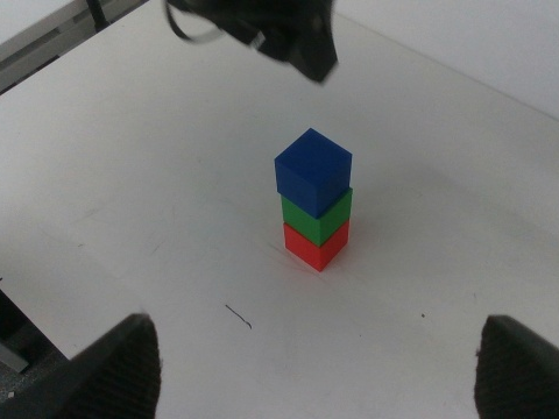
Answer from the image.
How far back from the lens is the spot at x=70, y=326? Approx. 54.0 cm
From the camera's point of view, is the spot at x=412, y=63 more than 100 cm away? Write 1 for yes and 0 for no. 0
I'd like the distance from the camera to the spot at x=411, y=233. Approx. 58.0 cm
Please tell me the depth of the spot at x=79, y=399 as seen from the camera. Approx. 8.0 cm
